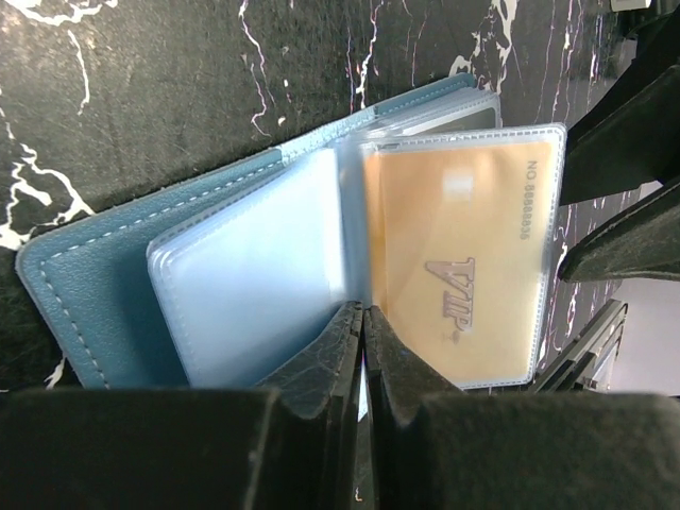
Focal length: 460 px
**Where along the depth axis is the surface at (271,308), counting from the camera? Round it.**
11 centimeters

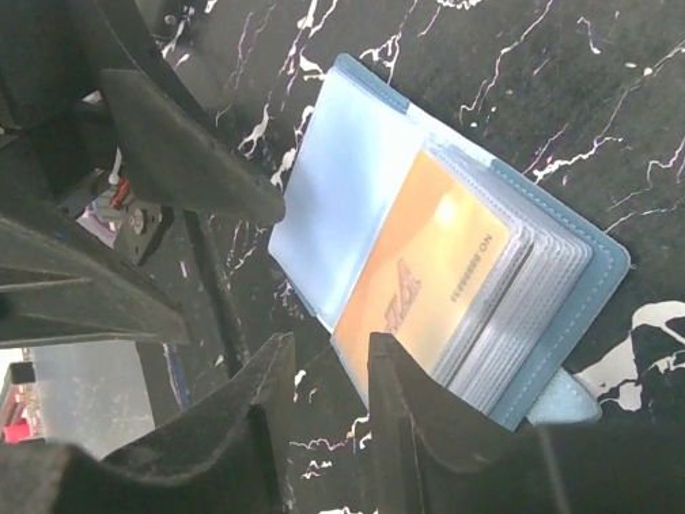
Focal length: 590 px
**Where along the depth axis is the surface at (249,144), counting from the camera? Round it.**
33 centimeters

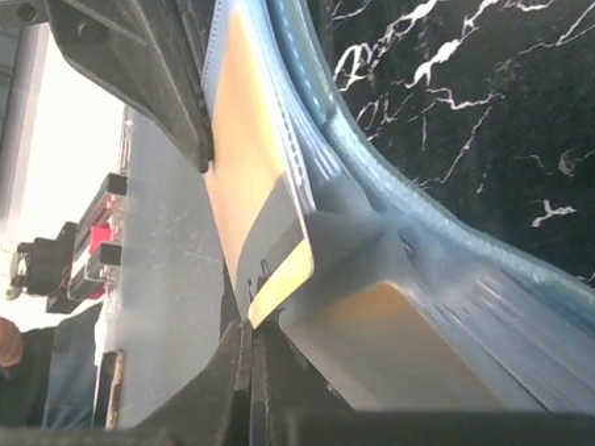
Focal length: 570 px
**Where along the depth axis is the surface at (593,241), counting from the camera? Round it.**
19 centimeters

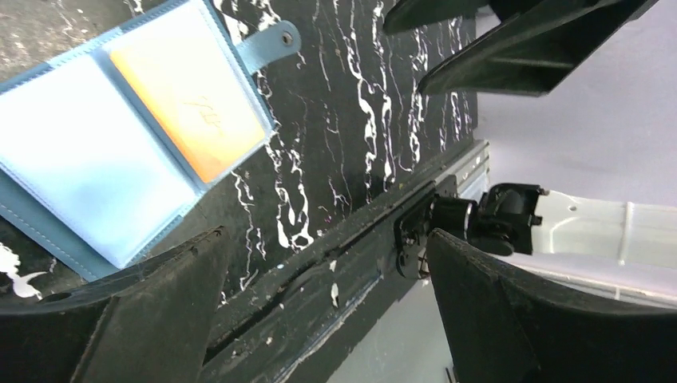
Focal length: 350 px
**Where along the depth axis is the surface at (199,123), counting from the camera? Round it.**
21 centimeters

